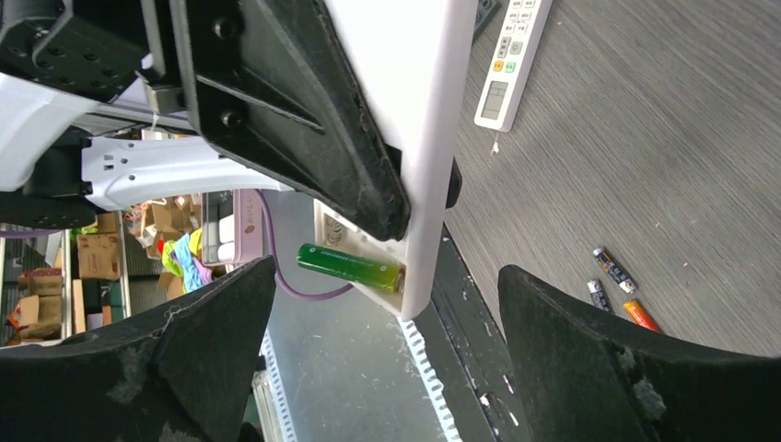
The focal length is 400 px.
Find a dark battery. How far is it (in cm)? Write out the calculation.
Location: (611, 267)
Edge pixels: (595, 249), (633, 291)
Size in the image = sqrt((633 - 595)^2 + (291 - 249)^2) = 57 px
Physical size: about 4.3 cm
Depth = focal length * physical size / size in the image = 400 * 4.3 / 57 = 30.2 cm
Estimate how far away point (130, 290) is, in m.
3.311
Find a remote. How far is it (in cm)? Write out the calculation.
Location: (492, 115)
Edge pixels: (494, 56), (530, 67)
Size in the image = sqrt((530 - 494)^2 + (67 - 56)^2) = 38 px
Physical size: about 3.7 cm
Depth = focal length * physical size / size in the image = 400 * 3.7 / 38 = 38.9 cm
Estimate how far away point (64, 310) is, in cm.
295.9
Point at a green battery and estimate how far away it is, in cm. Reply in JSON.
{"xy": [380, 275], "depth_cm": 14.5}
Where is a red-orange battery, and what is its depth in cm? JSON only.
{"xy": [630, 306], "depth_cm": 31.1}
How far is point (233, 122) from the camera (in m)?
0.139
